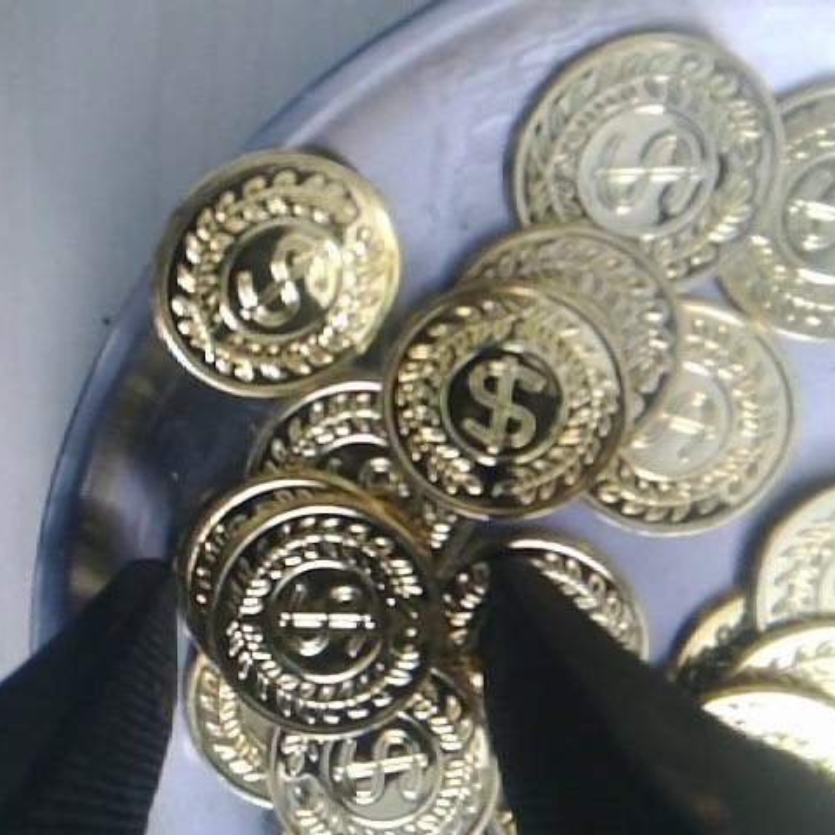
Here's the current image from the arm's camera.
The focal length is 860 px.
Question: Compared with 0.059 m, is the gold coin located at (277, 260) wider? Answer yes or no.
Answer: no

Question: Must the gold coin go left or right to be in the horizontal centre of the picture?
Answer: right

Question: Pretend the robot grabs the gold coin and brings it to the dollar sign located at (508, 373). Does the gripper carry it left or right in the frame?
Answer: right

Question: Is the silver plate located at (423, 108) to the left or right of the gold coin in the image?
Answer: right

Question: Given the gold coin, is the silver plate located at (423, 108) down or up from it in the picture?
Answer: up

